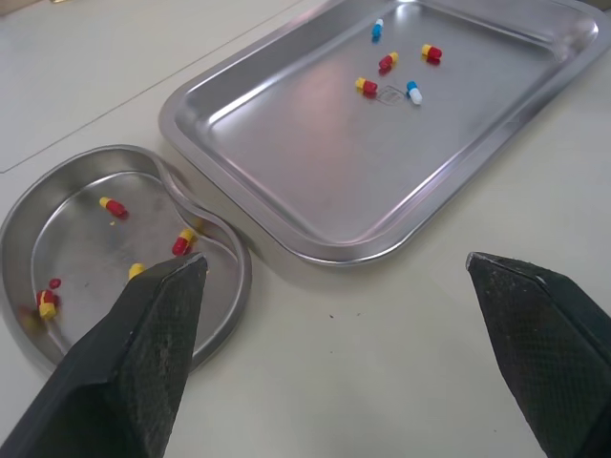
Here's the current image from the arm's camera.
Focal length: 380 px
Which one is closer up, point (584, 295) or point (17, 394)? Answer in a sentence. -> Of point (584, 295) and point (17, 394), nearest the camera position is point (584, 295).
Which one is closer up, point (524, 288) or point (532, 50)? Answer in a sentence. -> Of point (524, 288) and point (532, 50), nearest the camera position is point (524, 288).
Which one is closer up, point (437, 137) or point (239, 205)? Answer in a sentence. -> Of point (437, 137) and point (239, 205), nearest the camera position is point (239, 205).
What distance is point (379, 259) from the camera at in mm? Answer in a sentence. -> The depth of point (379, 259) is 188 mm.
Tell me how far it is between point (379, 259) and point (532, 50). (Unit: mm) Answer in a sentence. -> Measured in 3D, the distance from point (379, 259) to point (532, 50) is 246 mm.
